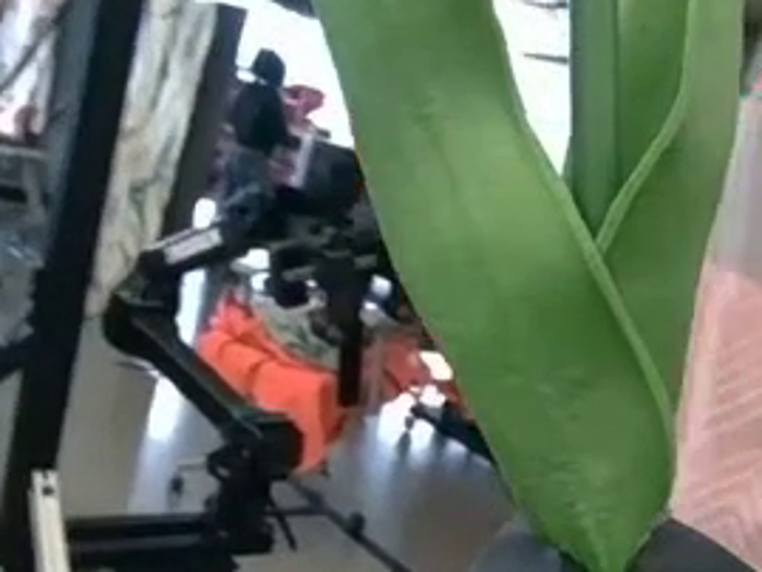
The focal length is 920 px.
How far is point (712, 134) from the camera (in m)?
0.098
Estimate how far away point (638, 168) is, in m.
0.095
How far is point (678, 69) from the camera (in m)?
0.096
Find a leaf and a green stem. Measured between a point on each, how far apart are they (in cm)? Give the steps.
Leaf: pixel (485, 233), depth ≈ 8.9 cm
Green stem: pixel (593, 159), depth ≈ 9.4 cm
Gap in the image plane ≈ 1.4 cm
Depth gap = 9.4 - 8.9 = 0.5 cm
Total distance = √(gap in the image plane² + depth gap²) = √(1.4² + 0.5²) = 1.5 cm
